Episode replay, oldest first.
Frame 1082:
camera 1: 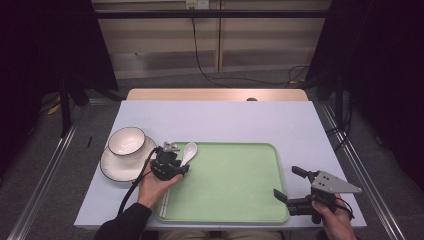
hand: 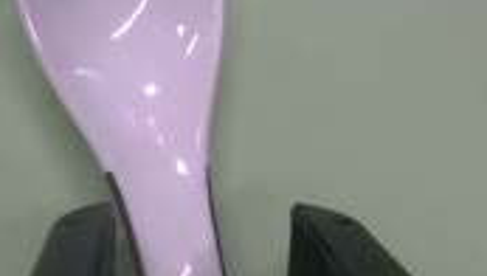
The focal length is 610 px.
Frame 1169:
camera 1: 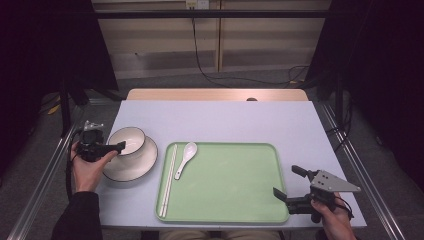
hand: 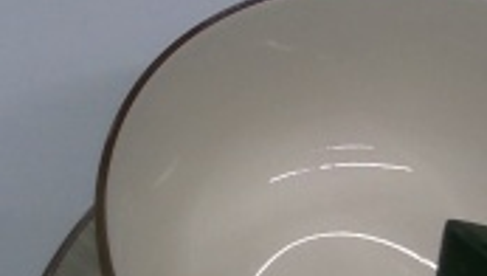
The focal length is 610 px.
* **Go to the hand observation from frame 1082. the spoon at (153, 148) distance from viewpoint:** 119mm
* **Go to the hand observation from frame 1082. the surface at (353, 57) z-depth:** 152mm
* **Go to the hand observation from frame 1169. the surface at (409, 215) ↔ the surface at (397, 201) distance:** 5mm
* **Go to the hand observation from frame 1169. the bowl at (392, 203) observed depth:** 172mm
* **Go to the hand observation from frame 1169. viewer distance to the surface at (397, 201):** 171mm
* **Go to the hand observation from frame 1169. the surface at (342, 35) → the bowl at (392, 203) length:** 52mm
